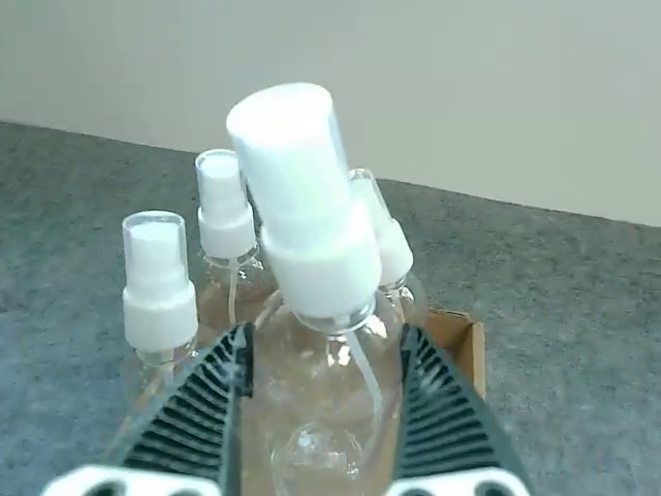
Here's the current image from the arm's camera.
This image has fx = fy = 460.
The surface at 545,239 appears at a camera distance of 34.7 centimetres.
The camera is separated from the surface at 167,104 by 40.7 centimetres.
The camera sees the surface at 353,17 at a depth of 32.3 centimetres.
